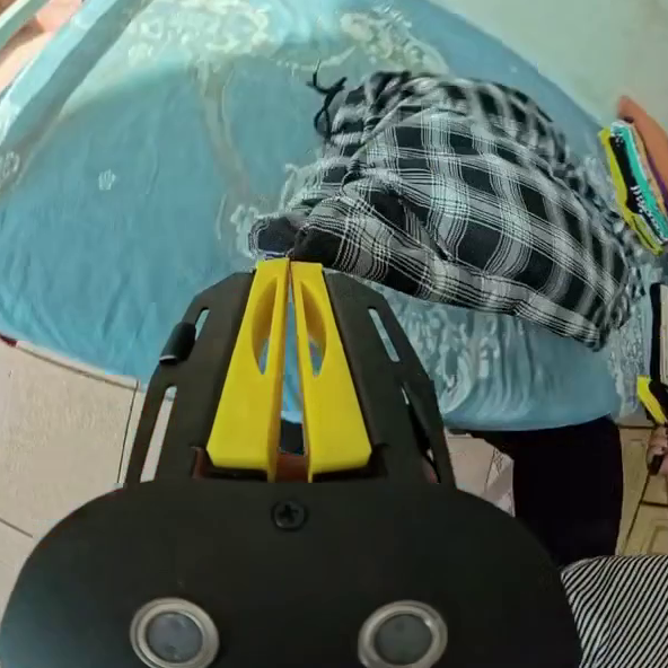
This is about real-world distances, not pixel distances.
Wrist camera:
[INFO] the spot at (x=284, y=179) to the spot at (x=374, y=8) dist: 67 cm
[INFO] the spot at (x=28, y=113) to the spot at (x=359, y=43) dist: 75 cm
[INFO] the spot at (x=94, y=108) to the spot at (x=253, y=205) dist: 37 cm
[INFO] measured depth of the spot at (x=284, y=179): 47 cm
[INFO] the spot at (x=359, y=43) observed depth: 54 cm
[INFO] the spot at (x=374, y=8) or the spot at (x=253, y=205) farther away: The spot at (x=374, y=8)
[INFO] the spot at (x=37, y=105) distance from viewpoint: 31 cm
